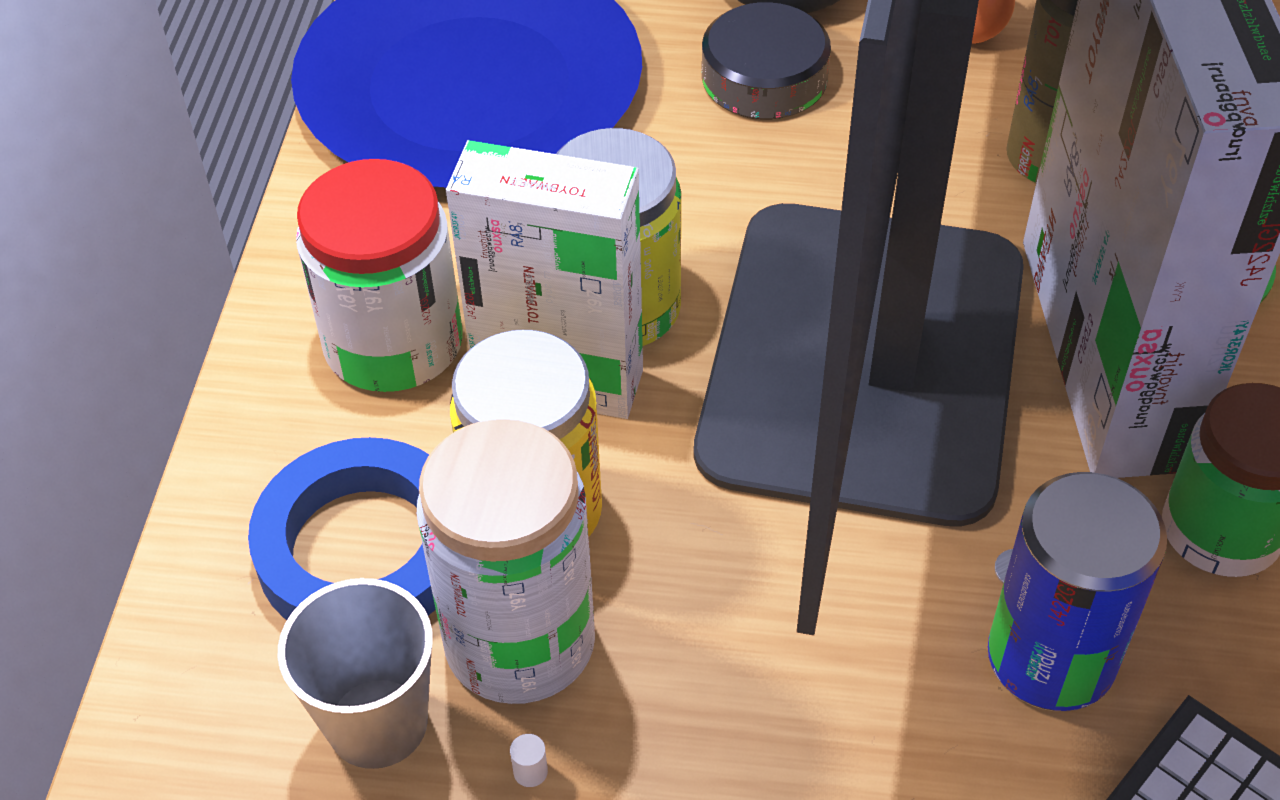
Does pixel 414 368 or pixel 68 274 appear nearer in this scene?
pixel 414 368

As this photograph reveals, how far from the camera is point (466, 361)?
2.886 ft

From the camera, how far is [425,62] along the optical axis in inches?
46.81

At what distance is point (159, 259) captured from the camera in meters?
1.60

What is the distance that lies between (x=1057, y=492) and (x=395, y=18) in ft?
2.03

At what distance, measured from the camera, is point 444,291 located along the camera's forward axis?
97.8 centimetres

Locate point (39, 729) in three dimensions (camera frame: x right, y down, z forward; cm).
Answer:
(-48.9, 26.9, 142.4)

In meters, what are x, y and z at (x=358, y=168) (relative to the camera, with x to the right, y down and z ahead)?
(-0.156, -0.128, 0.966)

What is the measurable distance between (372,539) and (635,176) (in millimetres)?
246

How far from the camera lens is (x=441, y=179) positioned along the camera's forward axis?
1.10 m

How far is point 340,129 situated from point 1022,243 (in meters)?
0.44

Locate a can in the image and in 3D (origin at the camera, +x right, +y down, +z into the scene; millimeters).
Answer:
(765, 60), at (82, -221, 1138)

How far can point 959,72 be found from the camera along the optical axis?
81.2cm

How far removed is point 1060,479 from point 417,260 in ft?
1.18

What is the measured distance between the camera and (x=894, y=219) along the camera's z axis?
0.89 meters

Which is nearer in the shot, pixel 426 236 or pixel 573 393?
pixel 573 393

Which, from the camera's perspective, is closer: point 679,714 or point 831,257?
point 679,714

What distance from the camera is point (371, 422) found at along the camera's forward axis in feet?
3.29

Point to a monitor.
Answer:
[906, 391]
